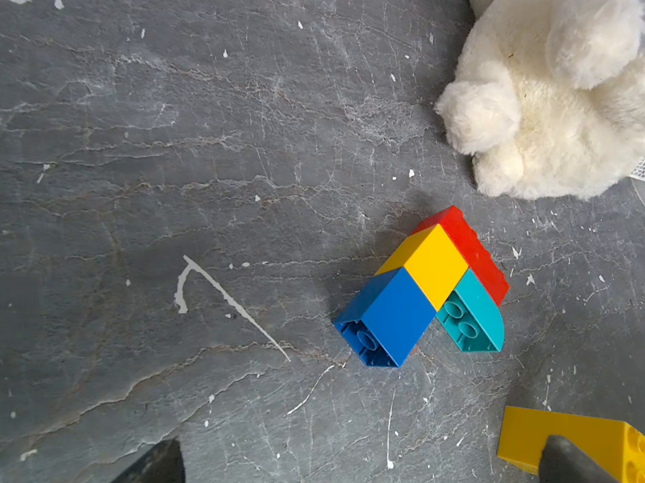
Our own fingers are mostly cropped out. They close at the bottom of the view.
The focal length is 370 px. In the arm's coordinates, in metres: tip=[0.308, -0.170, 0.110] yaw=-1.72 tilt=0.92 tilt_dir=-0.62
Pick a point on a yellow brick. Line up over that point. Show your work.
Yellow brick: pixel (616, 445)
Going straight down, the gripper lands at: (257, 428)
Offset right in the image: about 0.167 m
Offset up in the image: about -0.011 m
Image right, in the arm's axes = (cos(yaw), sin(yaw)) = (cos(-1.72), sin(-1.72)) = (-0.149, -0.989)
Image up, in the arm's axes = (-sin(yaw), cos(yaw)) = (0.989, -0.149)
Move = offset right * image right + offset up * image up = 0.167 * (-0.149, -0.989) + (-0.011) * (0.989, -0.149) = (-0.036, -0.164) m
New position = tip + move = (0.308, -0.170) + (-0.036, -0.164) = (0.272, -0.334) m
Distance to move = sqrt((-0.036)^2 + (-0.164)^2) = 0.168 m
Lined up before moving (within 0.02 m)? 0.168 >= 0.02, so no
